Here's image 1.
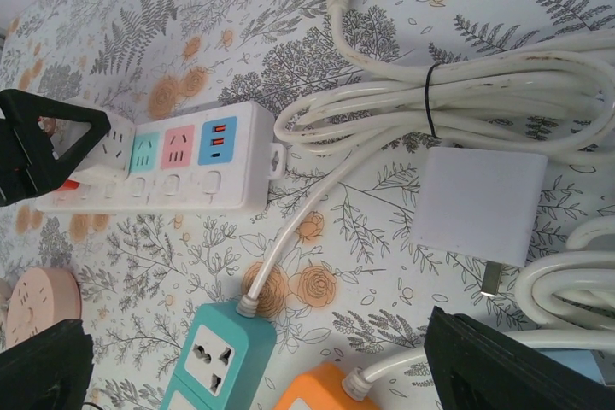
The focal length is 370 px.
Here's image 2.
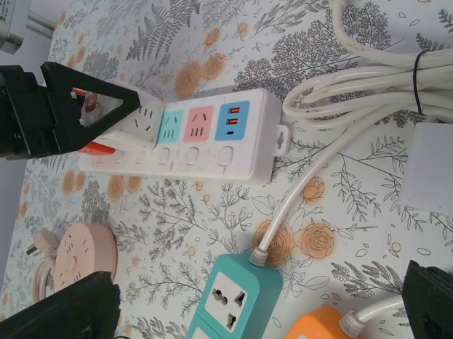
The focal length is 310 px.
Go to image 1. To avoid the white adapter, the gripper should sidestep left.
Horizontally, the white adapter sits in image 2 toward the left.
